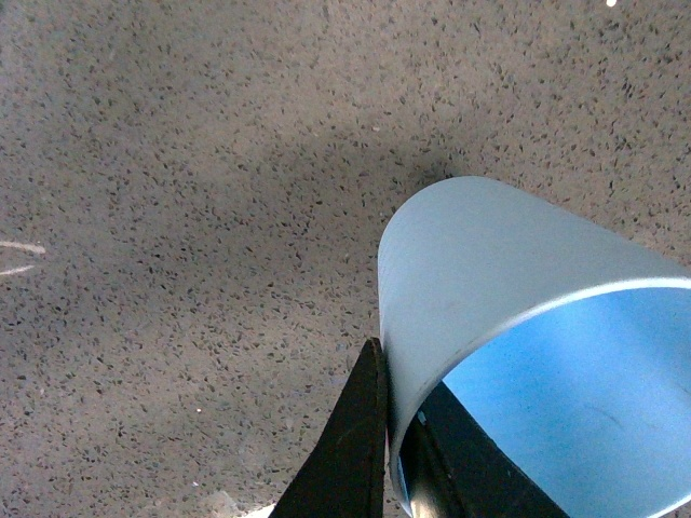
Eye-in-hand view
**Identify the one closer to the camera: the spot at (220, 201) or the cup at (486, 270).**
cup at (486, 270)

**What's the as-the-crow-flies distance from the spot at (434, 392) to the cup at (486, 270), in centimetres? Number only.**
2.4

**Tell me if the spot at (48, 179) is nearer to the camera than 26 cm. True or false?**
true

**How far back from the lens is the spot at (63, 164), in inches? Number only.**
7.7

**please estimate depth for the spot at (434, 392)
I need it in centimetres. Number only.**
7.9

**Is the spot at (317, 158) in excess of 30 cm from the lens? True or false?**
false

